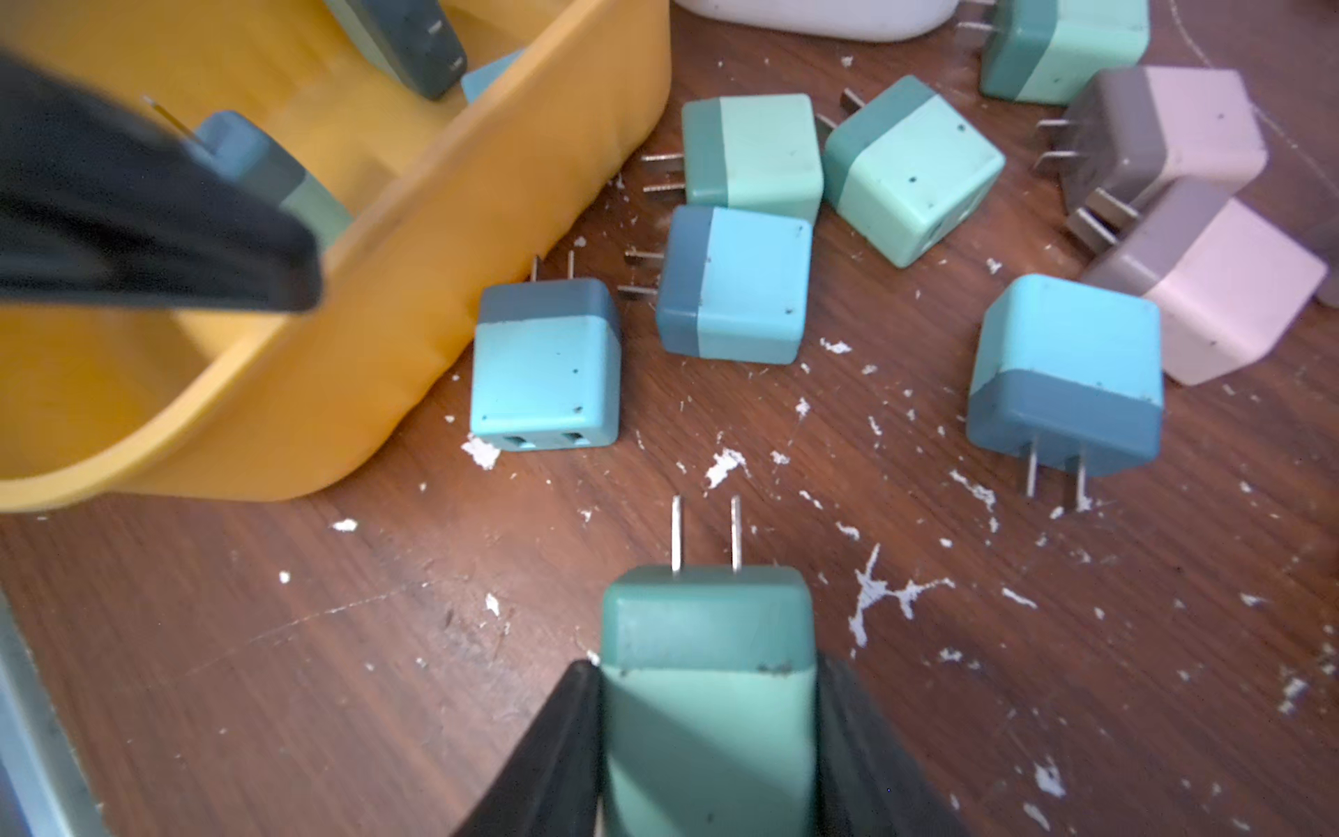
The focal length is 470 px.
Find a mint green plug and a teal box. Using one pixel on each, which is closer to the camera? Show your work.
Mint green plug: at (708, 658), depth ≈ 9.2 cm
Teal box: at (913, 169), depth ≈ 16.1 cm
Compare the depths: 9.2 < 16.1
Closer: mint green plug
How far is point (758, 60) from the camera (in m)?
0.22
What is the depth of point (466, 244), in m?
0.14
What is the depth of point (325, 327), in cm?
11.2
